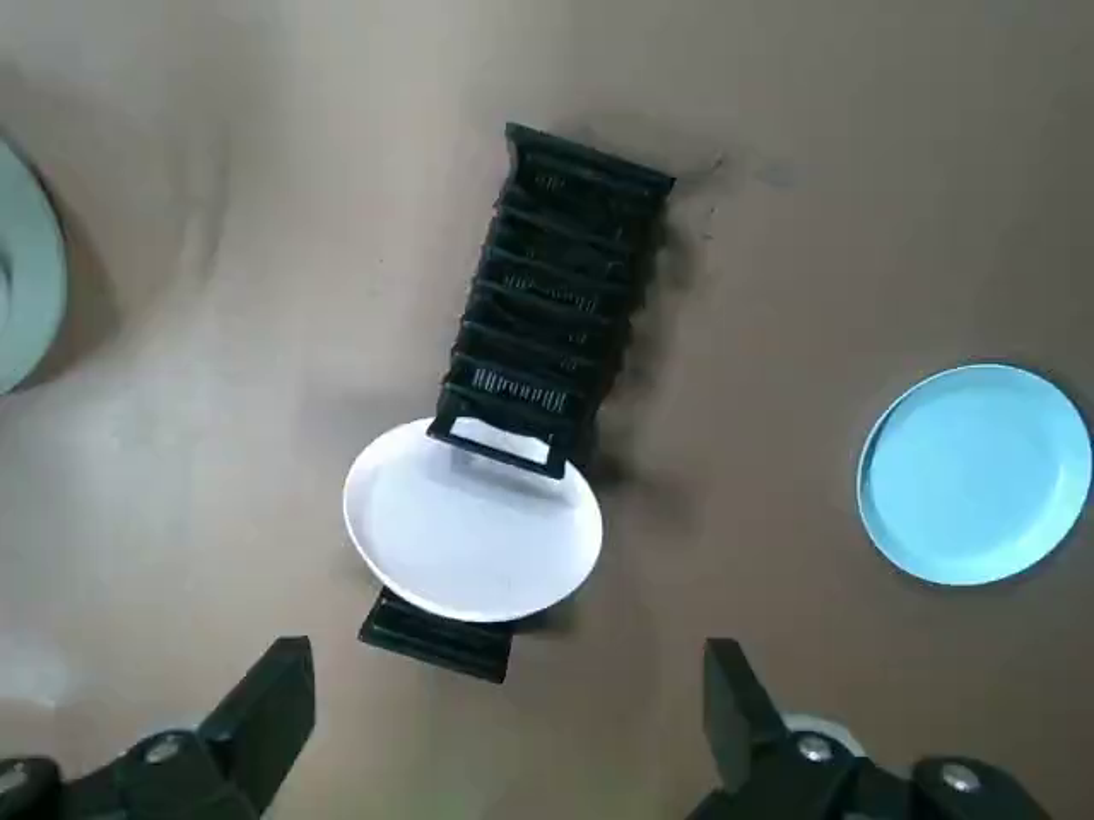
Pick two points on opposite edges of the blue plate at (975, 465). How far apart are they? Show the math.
Actual size ≈ 18.4 cm
Edges: (975, 366), (975, 583)
Size in pixels = 583 − 366 = 217 px
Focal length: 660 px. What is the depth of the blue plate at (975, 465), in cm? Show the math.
Depth = focal length × actual size / size in pixels = 660 × 18.4 / 217 = 56.0 cm
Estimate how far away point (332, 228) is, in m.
0.530
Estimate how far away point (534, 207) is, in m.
0.492
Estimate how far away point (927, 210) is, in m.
0.509
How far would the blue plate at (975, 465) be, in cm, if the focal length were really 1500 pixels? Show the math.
Depth = focal length × actual size / size in pixels = 1500 × 18.4 / 217 = 127.2 cm
